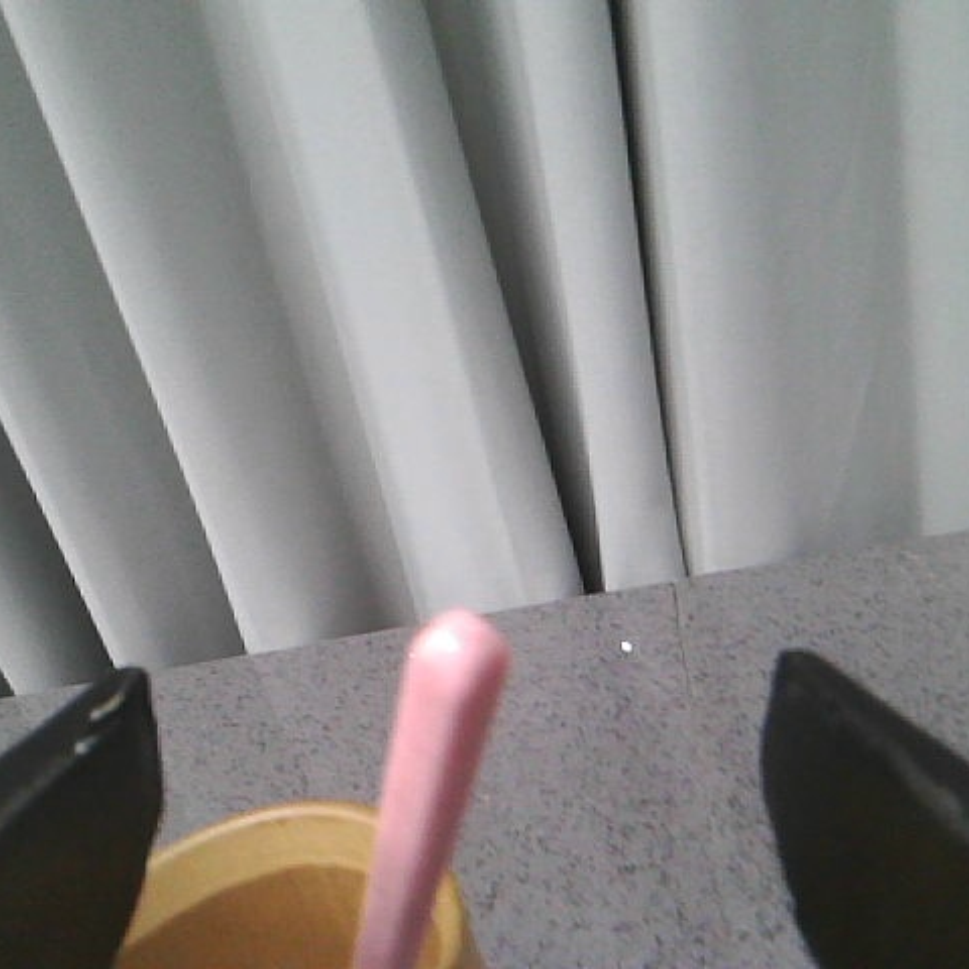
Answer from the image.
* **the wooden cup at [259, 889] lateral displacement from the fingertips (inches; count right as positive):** -1.7
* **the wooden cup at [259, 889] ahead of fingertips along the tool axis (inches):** 2.3
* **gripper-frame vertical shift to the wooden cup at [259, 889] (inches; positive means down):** 3.1
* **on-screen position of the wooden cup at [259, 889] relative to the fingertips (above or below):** below
